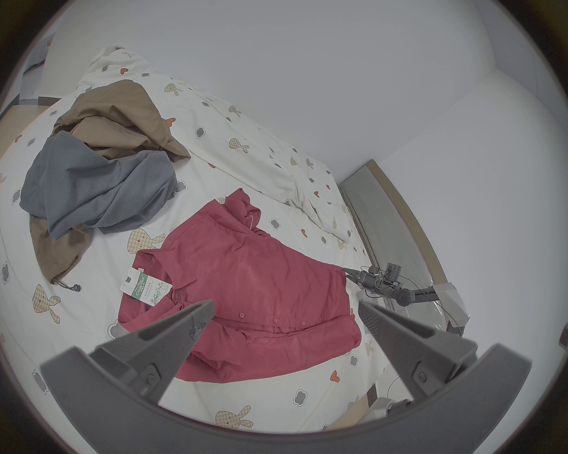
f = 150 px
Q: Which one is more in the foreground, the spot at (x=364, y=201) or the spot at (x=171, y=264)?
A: the spot at (x=171, y=264)
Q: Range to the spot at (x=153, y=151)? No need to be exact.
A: about 238 millimeters
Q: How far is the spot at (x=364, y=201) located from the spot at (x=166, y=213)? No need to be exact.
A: about 1330 millimeters
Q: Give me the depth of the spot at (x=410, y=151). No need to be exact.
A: about 1058 millimeters
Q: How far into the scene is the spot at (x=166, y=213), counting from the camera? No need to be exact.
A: about 307 millimeters
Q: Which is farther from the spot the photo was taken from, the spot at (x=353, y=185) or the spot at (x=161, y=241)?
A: the spot at (x=353, y=185)
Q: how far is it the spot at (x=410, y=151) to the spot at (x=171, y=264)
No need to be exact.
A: about 1757 millimeters
